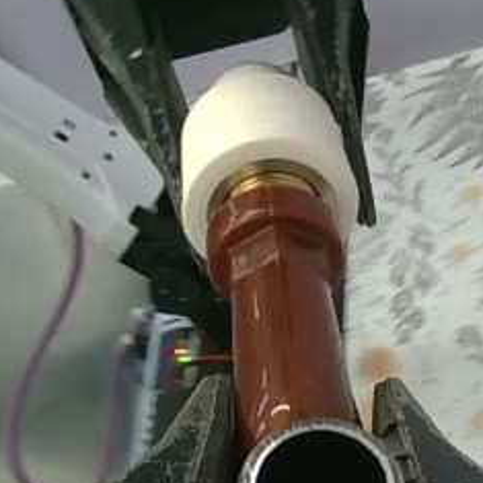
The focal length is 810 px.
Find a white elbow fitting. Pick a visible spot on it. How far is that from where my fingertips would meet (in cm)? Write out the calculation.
Where the fingertips would meet: pixel (307, 396), depth: about 14.9 cm
White elbow fitting: pixel (255, 118), depth: about 16.5 cm
Ahead = object depth - fingertip depth = 16.5 - 14.9 = 1.6 cm
Right of the fingertips: about -1.1 cm
Down from the fingertips: about -5.5 cm
Distance = sqrt(ahead^2 + right^2 + down^2) = sqrt(1.6^2 + (-1.1)^2 + (-5.5)^2) = 5.8 cm
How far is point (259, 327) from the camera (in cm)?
13.5
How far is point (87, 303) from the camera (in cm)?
69.7
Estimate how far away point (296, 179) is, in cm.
16.2
